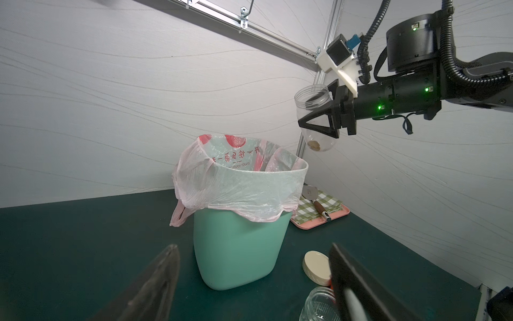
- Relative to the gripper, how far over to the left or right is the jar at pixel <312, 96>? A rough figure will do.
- About 4 inches right, I think.
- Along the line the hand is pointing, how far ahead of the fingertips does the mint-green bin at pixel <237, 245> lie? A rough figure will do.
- 6 inches ahead.
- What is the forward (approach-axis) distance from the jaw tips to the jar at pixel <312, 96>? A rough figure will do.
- 11 inches along the approach axis.
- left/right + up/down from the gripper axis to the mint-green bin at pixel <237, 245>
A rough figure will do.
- You'd move 1 inch left and 8 inches down.
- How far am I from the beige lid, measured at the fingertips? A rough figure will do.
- Distance is 17 inches.
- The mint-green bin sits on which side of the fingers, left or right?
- The mint-green bin? left.
